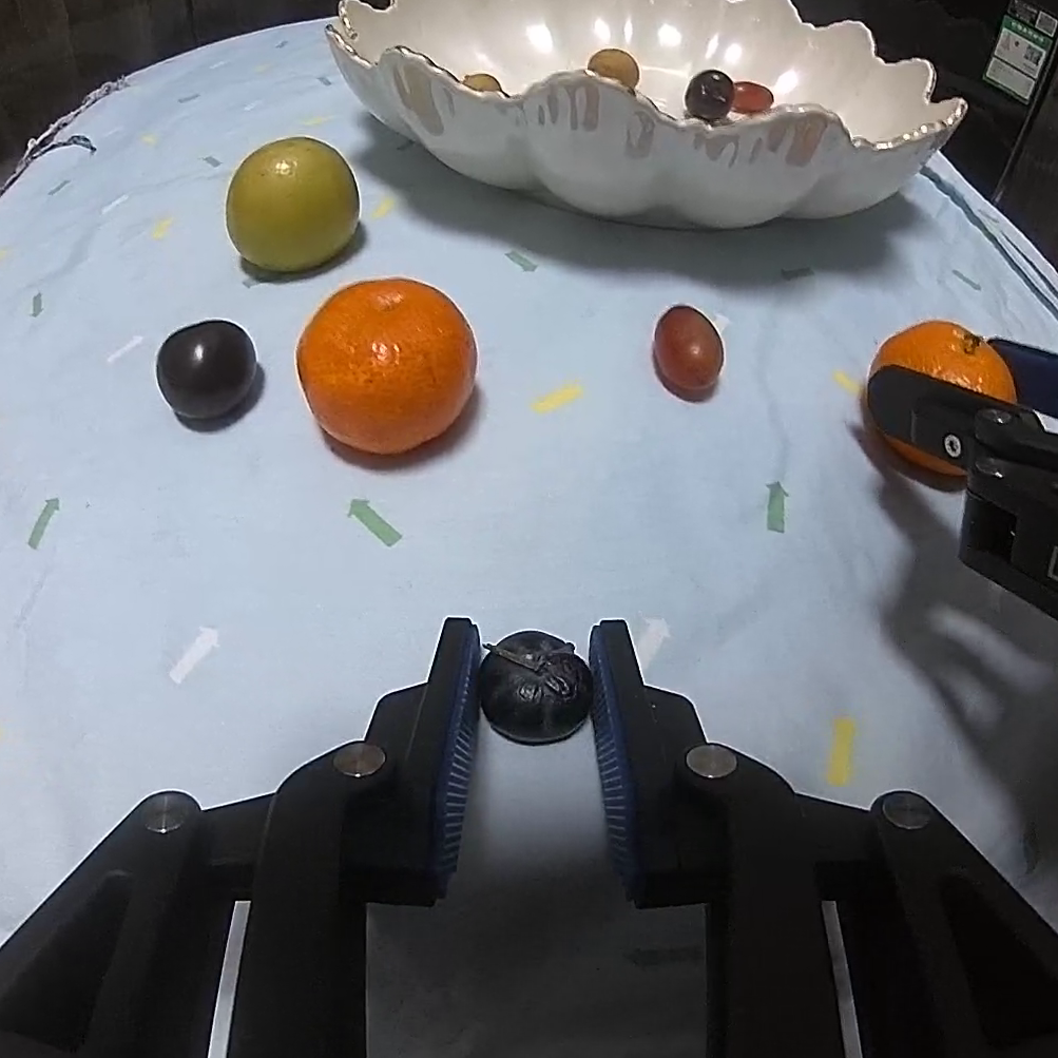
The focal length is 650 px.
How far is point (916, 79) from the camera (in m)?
0.23
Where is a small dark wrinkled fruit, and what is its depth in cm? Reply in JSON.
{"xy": [535, 699], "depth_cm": 11.1}
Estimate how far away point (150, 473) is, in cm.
15.3
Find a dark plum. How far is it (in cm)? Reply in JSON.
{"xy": [205, 370], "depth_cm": 15.4}
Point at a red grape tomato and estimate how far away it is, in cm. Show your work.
Pixel: (688, 351)
Endpoints: (652, 353), (724, 353)
Apparent size = 724 - 652 = 72 px
True size ≈ 2.0 cm
Distance from the camera = focal length * true size / apparent size = 650 * 2.0 / 72 = 18.1 cm
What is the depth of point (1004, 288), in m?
0.23
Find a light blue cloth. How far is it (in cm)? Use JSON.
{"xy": [118, 602], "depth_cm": 13.0}
